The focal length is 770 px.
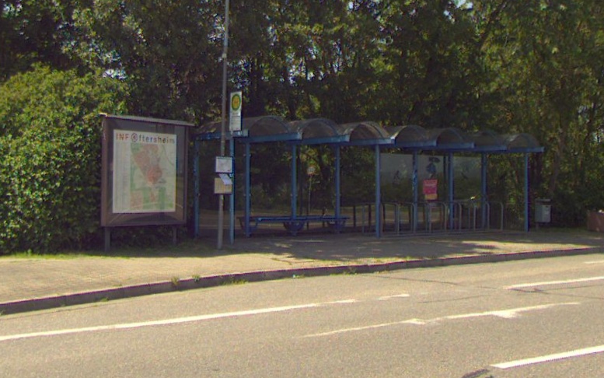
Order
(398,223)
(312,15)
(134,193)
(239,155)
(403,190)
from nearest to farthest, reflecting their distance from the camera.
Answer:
(134,193)
(239,155)
(312,15)
(398,223)
(403,190)

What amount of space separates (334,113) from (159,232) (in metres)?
7.71

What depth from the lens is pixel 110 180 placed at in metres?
14.3

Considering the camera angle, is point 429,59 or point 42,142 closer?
point 42,142

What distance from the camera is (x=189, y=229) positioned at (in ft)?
59.4

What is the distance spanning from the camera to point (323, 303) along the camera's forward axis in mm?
9455

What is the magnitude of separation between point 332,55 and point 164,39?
10.7 meters

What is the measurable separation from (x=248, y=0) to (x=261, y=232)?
5.30m

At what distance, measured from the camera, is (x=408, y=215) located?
68.0 ft

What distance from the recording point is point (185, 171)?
1699 centimetres

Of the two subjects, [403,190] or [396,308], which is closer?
[396,308]

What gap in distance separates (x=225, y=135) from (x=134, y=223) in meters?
2.97

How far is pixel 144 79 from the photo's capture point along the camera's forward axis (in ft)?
50.6

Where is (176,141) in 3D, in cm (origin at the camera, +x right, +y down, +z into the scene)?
(-266, -97, 1591)

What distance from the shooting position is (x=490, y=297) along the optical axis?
10071mm

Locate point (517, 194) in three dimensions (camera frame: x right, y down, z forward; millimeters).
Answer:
(7240, 162, 27759)

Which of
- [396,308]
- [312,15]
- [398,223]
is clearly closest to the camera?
[396,308]

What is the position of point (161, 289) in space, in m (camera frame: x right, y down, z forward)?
(-1.98, 1.35, 10.57)

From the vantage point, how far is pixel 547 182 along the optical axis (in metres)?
26.7

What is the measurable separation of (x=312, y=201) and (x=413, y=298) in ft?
38.9

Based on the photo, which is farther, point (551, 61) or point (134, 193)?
point (551, 61)

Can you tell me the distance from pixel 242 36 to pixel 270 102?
3.87 metres

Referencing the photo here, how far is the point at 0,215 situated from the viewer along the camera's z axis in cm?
1448
